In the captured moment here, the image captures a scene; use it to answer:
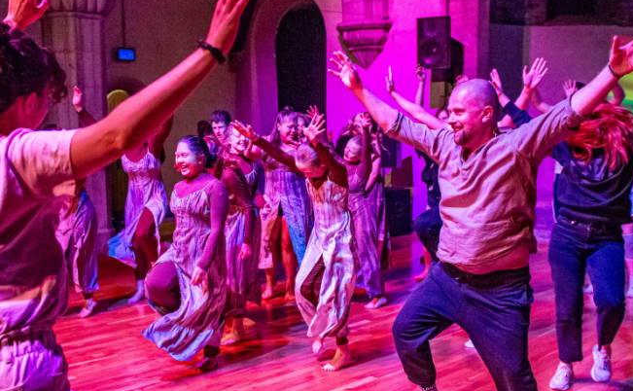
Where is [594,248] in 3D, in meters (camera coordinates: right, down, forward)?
(1.51, 0.29, 3.81)

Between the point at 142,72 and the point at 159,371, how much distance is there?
291 inches

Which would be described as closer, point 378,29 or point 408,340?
point 408,340

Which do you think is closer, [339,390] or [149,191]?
[339,390]

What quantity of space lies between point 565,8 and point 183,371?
9095 millimetres

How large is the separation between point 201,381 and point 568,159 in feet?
8.20

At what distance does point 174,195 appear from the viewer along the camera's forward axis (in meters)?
4.56

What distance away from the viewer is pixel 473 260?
293 cm

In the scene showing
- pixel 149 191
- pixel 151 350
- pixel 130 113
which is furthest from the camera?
pixel 149 191

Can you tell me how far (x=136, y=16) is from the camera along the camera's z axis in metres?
10.9

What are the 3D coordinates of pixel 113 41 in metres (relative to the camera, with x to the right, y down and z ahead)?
(-3.00, -2.28, 10.64)

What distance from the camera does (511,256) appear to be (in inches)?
115

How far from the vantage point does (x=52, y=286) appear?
167 cm

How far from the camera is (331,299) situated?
4.39m

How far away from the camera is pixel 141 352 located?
488cm

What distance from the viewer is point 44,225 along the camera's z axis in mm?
1677

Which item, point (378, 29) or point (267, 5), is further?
point (267, 5)

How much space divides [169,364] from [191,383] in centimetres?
43

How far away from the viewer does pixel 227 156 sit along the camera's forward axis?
5.42 meters

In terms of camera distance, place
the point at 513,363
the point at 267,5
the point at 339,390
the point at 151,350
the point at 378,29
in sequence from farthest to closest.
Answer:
1. the point at 267,5
2. the point at 378,29
3. the point at 151,350
4. the point at 339,390
5. the point at 513,363

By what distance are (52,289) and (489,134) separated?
6.46 feet

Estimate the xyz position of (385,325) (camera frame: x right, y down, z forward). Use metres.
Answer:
(0.53, 1.00, 5.47)

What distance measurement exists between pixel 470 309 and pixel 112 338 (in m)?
3.14
